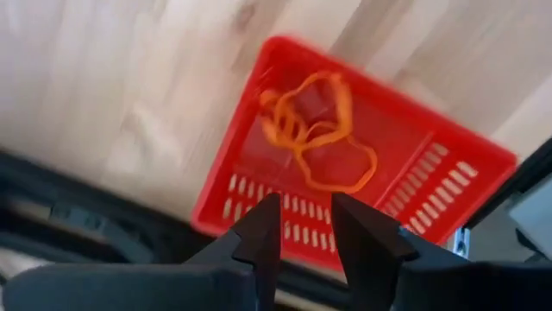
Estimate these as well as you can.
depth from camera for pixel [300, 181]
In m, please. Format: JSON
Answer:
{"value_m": 0.217}
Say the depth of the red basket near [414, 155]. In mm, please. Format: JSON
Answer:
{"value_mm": 207}
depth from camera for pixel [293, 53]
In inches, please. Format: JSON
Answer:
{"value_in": 4.9}
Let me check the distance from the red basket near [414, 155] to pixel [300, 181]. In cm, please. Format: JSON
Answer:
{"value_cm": 8.7}
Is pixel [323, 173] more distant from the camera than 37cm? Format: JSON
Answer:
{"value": false}
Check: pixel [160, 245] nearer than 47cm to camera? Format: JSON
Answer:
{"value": true}
